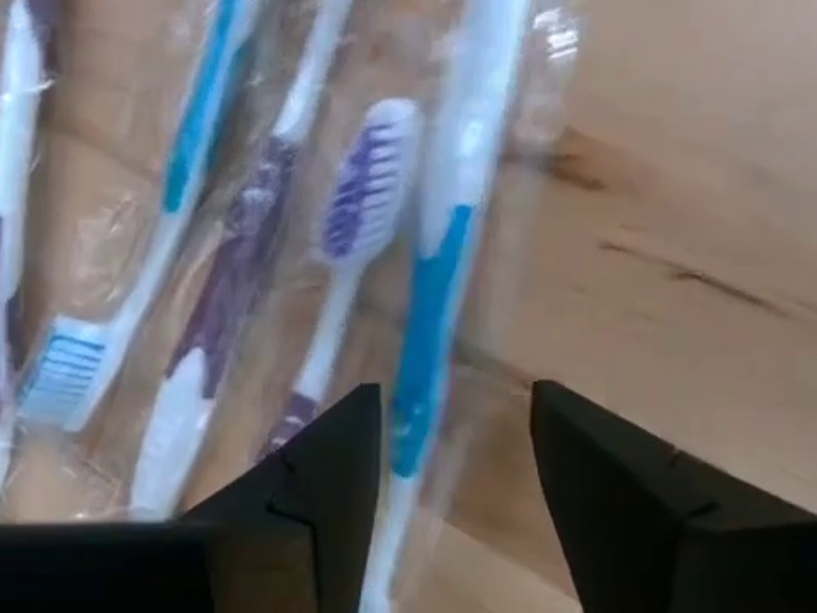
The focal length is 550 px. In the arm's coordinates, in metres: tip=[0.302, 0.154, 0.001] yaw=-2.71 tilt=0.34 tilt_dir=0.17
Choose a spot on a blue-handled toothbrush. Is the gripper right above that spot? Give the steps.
Blue-handled toothbrush: at (428, 343)
Where the gripper would land: (470, 391)
Offset right in the image ~ -0.008 m
Offset up in the image ~ 0.011 m
Image right, in the arm's axes = (cos(yaw), sin(yaw)) = (cos(-2.71), sin(-2.71)) = (-0.908, -0.418)
Image up, in the arm's axes = (-sin(yaw), cos(yaw)) = (0.418, -0.908)
Move = offset right * image right + offset up * image up = -0.008 * (-0.908, -0.418) + 0.011 * (0.418, -0.908) = (0.012, -0.007) m
Target = tip + move = (0.302, 0.154) + (0.012, -0.007) = (0.314, 0.147) m
Length of the move = sqrt(0.012**2 + (-0.007)**2) = 0.014 m
Lined up (within 0.02 m)? 0.014 < 0.02, so yes
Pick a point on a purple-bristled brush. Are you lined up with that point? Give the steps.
Purple-bristled brush: at (353, 223)
Where the gripper would land: (470, 391)
Offset right in the image ~ -0.020 m
Offset up in the image ~ 0.035 m
Image right, in the arm's axes = (cos(yaw), sin(yaw)) = (cos(-2.71), sin(-2.71)) = (-0.908, -0.418)
Image up, in the arm's axes = (-sin(yaw), cos(yaw)) = (0.418, -0.908)
Move = offset right * image right + offset up * image up = -0.020 * (-0.908, -0.418) + 0.035 * (0.418, -0.908) = (0.033, -0.023) m
Target = tip + move = (0.302, 0.154) + (0.033, -0.023) = (0.335, 0.131) m
Length of the move = sqrt(0.033**2 + (-0.023)**2) = 0.040 m
Lined up (within 0.02 m)? 0.040 >= 0.02, so no
